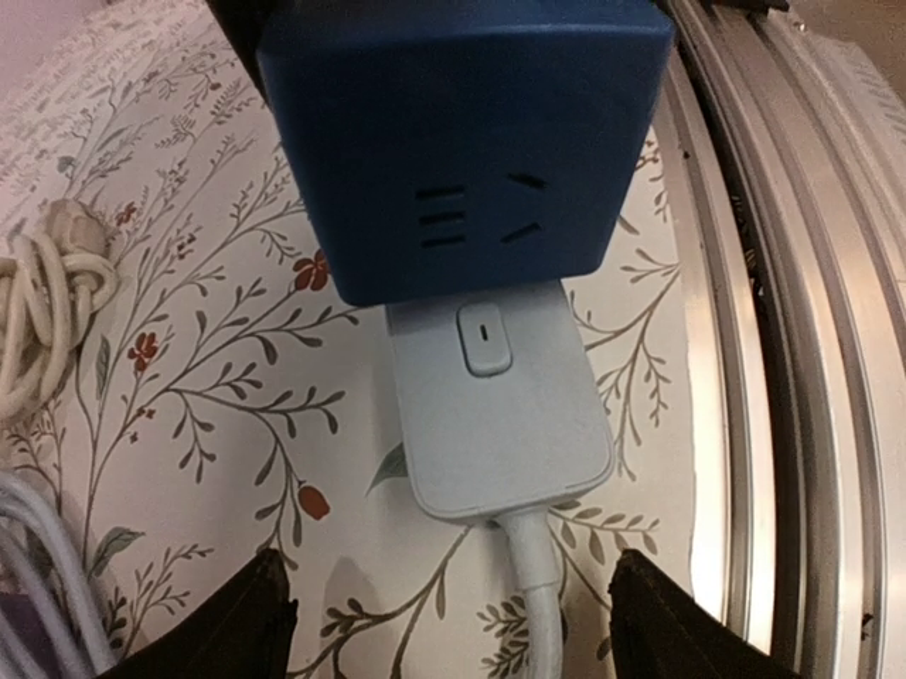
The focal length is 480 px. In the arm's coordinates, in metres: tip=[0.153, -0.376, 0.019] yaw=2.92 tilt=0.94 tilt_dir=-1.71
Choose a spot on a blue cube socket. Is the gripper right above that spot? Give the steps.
Blue cube socket: pixel (463, 135)
Going straight down, the gripper lands at: (459, 580)
Gap right in the image ≈ 0.010 m
Gap up in the image ≈ 0.058 m
Image right, in the arm's axes = (cos(yaw), sin(yaw)) = (cos(2.92), sin(2.92)) = (-0.976, 0.220)
Image up, in the arm's axes = (-sin(yaw), cos(yaw)) = (-0.220, -0.976)
Move = gap right × image right + gap up × image up = 0.010 × (-0.976, 0.220) + 0.058 × (-0.220, -0.976) = (-0.023, -0.054) m
Target = tip + move = (0.153, -0.376) + (-0.023, -0.054) = (0.130, -0.430) m
Length of the move = √((-0.023)² + (-0.054)²) = 0.059 m
Lined up (within 0.02 m)? 0.059 ≥ 0.02, so no
